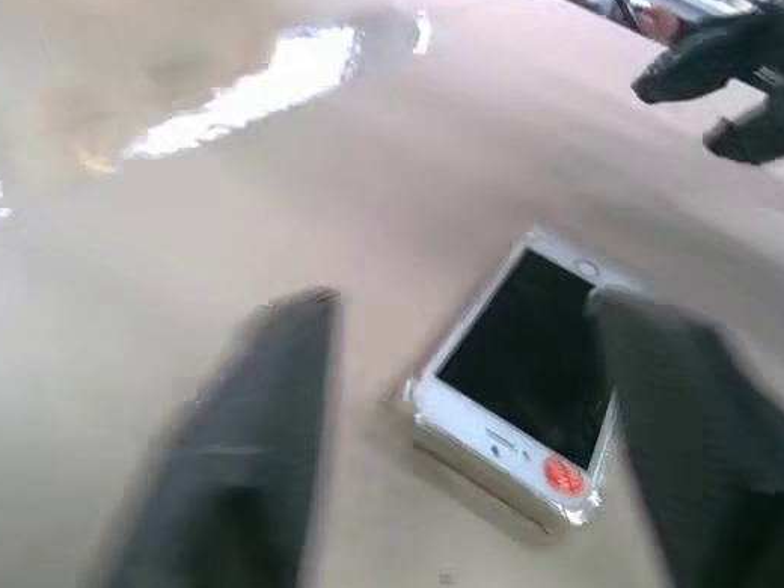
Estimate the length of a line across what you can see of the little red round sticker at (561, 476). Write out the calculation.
True span ≈ 1.2 cm
Edges: (544, 463), (581, 492)
Apparent span = √((581 − 544)² + (492 − 463)²) = 47 px
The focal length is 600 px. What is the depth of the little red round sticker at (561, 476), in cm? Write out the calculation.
Depth = focal length × true span ÷ apparent span = 600 × 1.2 ÷ 47 = 15.3 cm
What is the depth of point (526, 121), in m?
0.333
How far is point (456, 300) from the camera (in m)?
0.203
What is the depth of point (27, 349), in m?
0.139
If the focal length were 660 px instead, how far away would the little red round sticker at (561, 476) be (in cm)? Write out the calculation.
Depth = focal length × true span ÷ apparent span = 660 × 1.2 ÷ 47 = 16.9 cm
